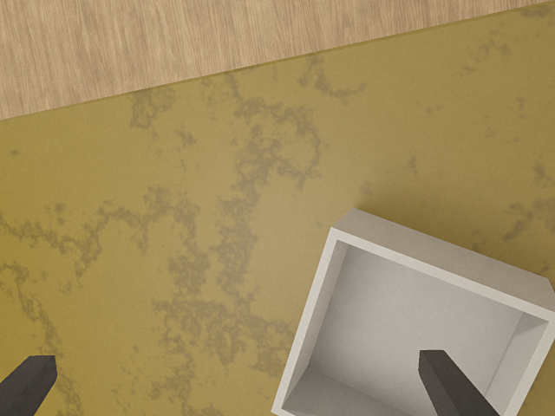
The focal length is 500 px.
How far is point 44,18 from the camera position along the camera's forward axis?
4.586ft

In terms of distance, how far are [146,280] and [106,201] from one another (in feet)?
0.191

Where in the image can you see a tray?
[408, 315]

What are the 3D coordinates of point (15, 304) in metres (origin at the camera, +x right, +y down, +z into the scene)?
(-0.197, 0.073, 0.377)

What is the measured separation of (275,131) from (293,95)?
0.022 meters

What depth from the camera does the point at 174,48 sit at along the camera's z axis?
1274mm

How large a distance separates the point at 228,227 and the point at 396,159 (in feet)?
0.350

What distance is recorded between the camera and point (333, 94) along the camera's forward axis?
0.264 metres

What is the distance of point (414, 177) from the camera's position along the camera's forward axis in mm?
258

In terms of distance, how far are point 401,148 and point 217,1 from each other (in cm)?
108.4

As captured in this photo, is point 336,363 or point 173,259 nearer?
point 336,363

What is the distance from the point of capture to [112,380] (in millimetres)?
356

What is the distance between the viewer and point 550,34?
0.739 feet

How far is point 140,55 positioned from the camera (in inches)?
51.66

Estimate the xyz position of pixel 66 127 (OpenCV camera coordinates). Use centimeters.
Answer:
(-13.9, -5.3, 33.0)

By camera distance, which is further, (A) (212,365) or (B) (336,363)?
(A) (212,365)

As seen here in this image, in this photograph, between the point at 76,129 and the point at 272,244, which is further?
the point at 76,129

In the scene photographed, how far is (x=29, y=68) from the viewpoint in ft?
4.753
